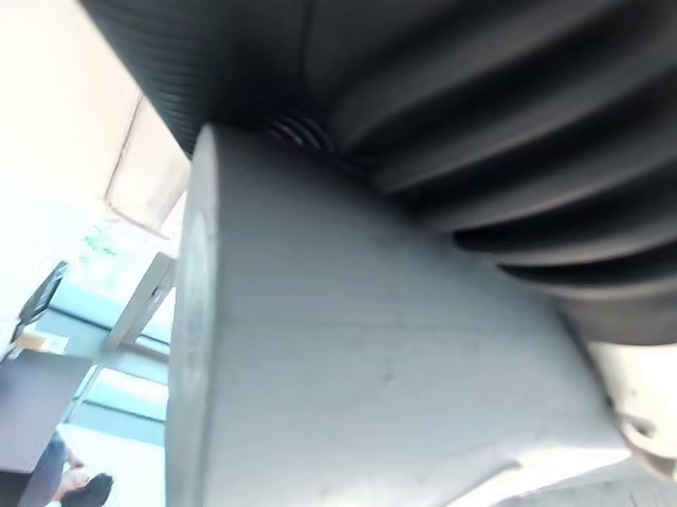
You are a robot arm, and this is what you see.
Where along the depth axis is pixel 434,391, counting from the camera (cm)? Roughly is fine.
Pixel 434,391 has a depth from the camera of 6cm.
Next, the distance between pixel 593,442 and pixel 434,391. Report lengths in cm. Roughly is fine.
The 3D distance between pixel 593,442 and pixel 434,391 comes to 4cm.
Please tell me the depth of pixel 432,338 as seen from the camera. Report lengths in cm. Roughly is fine.
Along the camera's viewing axis, pixel 432,338 is 7cm out.
Depth to pixel 330,473, please. Report lengths in cm. Roughly is fine.
Relative to the camera, pixel 330,473 sits at a depth of 6cm.
Tell me the distance between the camera and pixel 593,442. Report lengths in cm. Roughly is fine.
The depth of pixel 593,442 is 7cm.
Find the distance between pixel 627,415 and the camera. Report lengths in cm. Roughly is fine.
The z-distance from the camera to pixel 627,415 is 7cm.
